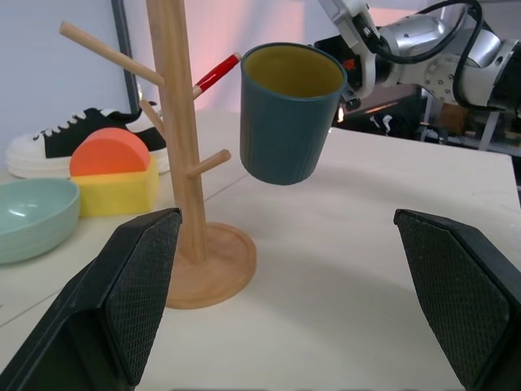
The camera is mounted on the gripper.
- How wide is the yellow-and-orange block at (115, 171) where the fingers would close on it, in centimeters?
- Approx. 11 cm.
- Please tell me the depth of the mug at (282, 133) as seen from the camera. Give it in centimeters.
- Approx. 25 cm.
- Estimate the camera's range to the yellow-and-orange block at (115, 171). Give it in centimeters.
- Approx. 43 cm.
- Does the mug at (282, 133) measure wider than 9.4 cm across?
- No.
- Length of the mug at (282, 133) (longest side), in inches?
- Approx. 5 in.
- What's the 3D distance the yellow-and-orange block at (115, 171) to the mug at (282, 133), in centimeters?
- Approx. 28 cm.
